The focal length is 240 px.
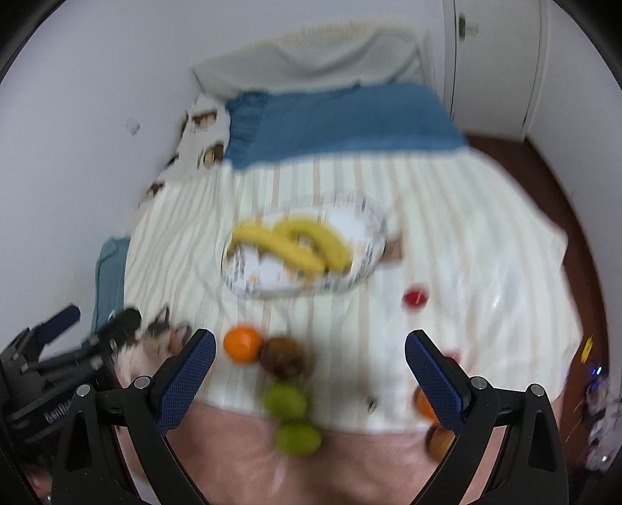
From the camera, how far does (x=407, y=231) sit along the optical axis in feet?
1.070

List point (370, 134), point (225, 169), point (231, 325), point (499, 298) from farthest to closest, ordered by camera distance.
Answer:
1. point (370, 134)
2. point (225, 169)
3. point (231, 325)
4. point (499, 298)

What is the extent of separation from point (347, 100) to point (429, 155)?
99.7 cm

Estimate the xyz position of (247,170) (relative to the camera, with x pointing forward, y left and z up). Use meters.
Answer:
(0.480, 0.133, 0.201)

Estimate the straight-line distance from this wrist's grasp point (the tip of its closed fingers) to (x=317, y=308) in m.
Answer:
0.199

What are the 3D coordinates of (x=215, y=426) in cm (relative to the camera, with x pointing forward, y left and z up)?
(28.1, 14.2, -24.5)

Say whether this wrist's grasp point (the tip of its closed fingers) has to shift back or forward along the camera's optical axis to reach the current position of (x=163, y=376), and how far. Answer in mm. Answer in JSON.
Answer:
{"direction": "back", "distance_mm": 60}

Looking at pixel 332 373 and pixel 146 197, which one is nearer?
pixel 332 373

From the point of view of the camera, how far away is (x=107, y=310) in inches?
27.72

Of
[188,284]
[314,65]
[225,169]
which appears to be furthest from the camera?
[314,65]

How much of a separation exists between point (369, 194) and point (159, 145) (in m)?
1.246

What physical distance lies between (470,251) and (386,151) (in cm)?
26.9

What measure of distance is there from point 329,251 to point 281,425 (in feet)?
0.840

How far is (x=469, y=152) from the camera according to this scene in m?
0.367

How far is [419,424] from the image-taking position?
211 mm

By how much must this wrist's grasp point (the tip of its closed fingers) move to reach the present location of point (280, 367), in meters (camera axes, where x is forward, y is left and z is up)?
(0.156, 0.038, -0.096)

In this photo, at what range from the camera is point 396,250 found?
0.320 meters

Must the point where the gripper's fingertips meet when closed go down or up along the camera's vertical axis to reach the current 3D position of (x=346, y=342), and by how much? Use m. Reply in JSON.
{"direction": "down", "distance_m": 0.063}

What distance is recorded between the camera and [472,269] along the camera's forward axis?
26.0 cm

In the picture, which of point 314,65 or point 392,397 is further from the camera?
point 314,65

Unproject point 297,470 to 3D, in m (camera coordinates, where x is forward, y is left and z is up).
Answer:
(0.237, 0.016, -0.282)

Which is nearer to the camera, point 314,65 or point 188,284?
point 188,284

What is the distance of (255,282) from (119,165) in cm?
102.9

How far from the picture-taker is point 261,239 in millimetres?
364

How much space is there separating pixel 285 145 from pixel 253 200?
2.362 feet

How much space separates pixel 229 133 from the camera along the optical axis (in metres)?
1.164

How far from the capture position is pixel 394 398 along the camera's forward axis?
0.245 meters
